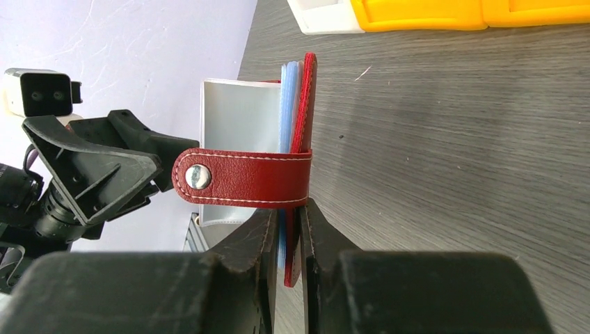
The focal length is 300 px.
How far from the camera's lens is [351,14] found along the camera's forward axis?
0.277 meters

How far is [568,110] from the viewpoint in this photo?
0.535 ft

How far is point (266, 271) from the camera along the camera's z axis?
7.8 cm

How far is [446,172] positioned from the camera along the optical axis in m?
0.217

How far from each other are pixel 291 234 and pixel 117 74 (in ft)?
2.189

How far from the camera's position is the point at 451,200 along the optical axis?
21.0 centimetres

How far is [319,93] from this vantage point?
0.377 m

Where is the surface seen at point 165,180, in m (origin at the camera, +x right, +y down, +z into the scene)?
(-0.127, 0.012, 0.290)

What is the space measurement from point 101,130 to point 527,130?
345 millimetres

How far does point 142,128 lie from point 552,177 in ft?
1.090

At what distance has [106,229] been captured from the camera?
0.710 meters

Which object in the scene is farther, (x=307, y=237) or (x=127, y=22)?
(x=127, y=22)

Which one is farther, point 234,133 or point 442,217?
point 442,217

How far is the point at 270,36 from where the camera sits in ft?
1.796

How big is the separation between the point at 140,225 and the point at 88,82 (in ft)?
1.141

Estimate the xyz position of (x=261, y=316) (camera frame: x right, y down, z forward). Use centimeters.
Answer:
(-0.8, 3.6, 7.2)

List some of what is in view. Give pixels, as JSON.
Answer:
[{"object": "pale clear sleeves", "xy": [287, 105]}]

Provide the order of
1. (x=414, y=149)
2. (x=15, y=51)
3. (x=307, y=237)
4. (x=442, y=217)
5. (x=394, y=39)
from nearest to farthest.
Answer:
(x=307, y=237)
(x=442, y=217)
(x=414, y=149)
(x=394, y=39)
(x=15, y=51)
